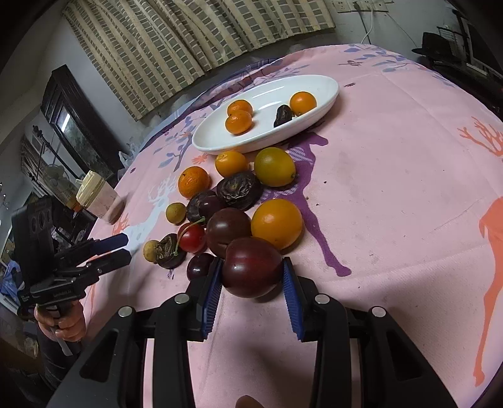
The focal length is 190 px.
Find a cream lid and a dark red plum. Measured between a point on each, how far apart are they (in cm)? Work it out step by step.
Cream lid: at (90, 186), depth ≈ 30.1 cm
Dark red plum: at (251, 267), depth ≈ 10.6 cm
Offset across the image ≈ 35.5 cm
Depth offset = 30.1 − 10.6 = 19.5 cm
Straight-line distance = √(offset across the image² + depth offset²) = √(35.5² + 19.5²) = 40.5 cm
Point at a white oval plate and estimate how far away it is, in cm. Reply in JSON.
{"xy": [314, 83], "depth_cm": 28.3}
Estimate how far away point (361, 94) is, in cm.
22.1
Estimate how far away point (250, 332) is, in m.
0.115
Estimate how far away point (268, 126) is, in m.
0.266
